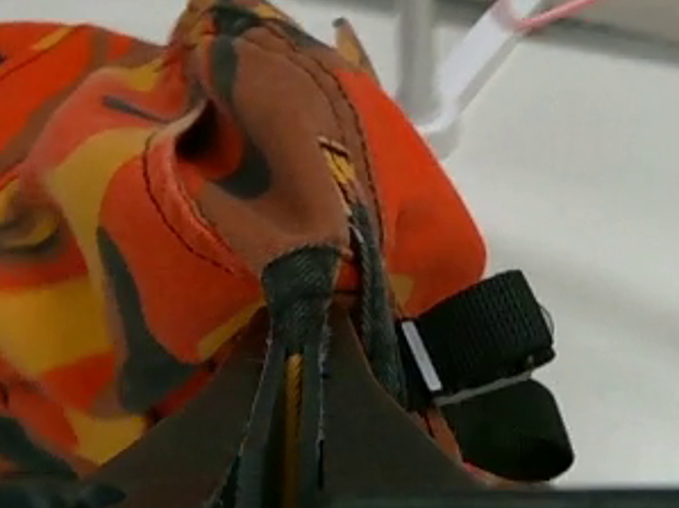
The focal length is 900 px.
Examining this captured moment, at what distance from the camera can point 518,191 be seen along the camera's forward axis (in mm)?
574

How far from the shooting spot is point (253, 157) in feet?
0.525

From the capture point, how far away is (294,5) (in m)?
0.747

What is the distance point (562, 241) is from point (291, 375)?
1.498ft

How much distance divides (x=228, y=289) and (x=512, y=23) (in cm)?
56.1

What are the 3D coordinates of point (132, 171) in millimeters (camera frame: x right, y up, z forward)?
(-40, 16, 172)

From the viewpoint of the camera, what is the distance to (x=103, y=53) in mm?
417

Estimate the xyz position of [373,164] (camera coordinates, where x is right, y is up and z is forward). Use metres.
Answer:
(0.006, 0.016, 0.161)

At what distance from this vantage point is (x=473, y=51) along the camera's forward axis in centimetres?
63.4

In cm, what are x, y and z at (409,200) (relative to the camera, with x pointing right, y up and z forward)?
(1.3, 1.0, 17.1)

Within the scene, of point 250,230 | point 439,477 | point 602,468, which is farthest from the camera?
point 602,468

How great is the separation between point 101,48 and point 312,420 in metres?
0.360

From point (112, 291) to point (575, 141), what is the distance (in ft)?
1.556

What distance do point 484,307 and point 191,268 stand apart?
0.053 metres

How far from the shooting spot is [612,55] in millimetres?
646

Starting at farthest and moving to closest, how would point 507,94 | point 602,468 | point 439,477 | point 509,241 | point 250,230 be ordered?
1. point 507,94
2. point 509,241
3. point 602,468
4. point 250,230
5. point 439,477

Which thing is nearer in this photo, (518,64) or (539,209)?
(539,209)

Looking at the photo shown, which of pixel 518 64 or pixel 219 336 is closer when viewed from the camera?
pixel 219 336

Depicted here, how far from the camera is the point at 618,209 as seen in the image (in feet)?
1.814

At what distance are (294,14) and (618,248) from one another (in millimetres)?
347

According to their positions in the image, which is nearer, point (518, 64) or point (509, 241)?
point (509, 241)

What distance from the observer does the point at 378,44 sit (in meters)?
0.698

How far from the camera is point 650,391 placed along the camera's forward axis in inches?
18.65
